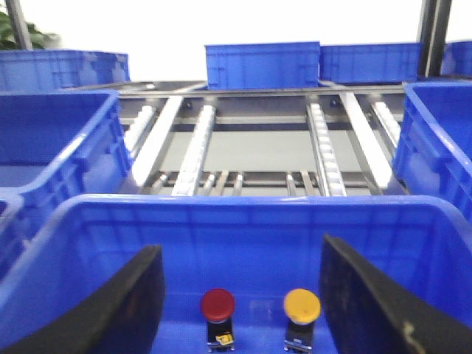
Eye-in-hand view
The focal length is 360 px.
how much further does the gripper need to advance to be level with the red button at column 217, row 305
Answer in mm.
220 mm in the pointing direction.
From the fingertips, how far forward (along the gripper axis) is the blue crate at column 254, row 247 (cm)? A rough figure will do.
28 cm.
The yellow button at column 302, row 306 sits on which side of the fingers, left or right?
From what I can see, right.
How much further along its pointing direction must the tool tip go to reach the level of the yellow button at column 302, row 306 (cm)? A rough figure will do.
Estimated 21 cm.
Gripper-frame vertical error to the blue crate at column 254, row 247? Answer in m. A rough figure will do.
The gripper's vertical error to the blue crate at column 254, row 247, expressed in its own frame, is 0.17 m down.
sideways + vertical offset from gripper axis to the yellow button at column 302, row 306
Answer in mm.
Go 69 mm to the right and 202 mm down.
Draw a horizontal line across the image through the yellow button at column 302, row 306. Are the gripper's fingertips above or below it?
In the image, the gripper's fingertips are above the yellow button at column 302, row 306.
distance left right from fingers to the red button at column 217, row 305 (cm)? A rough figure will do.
Best guess: 2 cm to the left.
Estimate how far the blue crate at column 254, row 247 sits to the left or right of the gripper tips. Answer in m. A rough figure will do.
Approximately 0.02 m to the right.
